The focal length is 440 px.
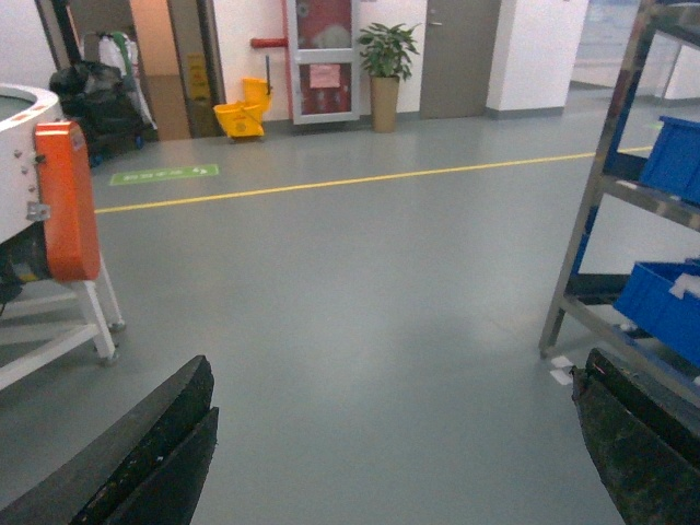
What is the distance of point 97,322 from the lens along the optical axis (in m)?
1.47

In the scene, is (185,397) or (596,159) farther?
(596,159)

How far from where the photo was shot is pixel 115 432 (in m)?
0.07

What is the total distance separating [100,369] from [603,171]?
67.76 inches

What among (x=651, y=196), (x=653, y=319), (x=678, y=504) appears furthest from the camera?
(x=653, y=319)

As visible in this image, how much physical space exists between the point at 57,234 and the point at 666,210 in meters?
1.55

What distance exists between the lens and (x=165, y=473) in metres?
0.08

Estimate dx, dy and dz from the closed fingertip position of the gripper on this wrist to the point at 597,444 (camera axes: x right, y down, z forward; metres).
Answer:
(0.045, 0.016, -0.002)

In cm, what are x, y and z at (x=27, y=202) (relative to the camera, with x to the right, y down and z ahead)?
(-83.4, -18.2, 111.7)

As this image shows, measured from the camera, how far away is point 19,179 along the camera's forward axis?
108.6 cm

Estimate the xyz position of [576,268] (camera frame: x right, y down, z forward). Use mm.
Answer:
(702, -19, 1411)

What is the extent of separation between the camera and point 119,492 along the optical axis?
7.0 cm

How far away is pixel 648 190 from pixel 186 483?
1350 millimetres

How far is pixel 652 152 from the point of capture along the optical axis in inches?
44.96

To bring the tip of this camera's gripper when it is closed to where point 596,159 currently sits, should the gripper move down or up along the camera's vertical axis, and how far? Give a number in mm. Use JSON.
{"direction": "up", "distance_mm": 347}

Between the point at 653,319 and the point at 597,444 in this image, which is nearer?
the point at 597,444

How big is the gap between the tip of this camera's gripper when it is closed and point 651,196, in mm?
1271

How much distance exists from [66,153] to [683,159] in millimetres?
1575

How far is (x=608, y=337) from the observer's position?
51.47 inches

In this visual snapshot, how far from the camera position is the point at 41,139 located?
1.15 meters

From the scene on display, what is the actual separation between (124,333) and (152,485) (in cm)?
185.4

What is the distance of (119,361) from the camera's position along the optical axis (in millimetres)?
1563

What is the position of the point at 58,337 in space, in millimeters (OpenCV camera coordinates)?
(-978, 206, 1444)

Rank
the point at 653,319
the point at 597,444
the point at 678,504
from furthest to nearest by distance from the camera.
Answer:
the point at 653,319
the point at 597,444
the point at 678,504

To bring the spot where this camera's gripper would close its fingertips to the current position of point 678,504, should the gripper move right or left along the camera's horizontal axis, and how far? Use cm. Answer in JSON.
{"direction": "right", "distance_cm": 4.4}
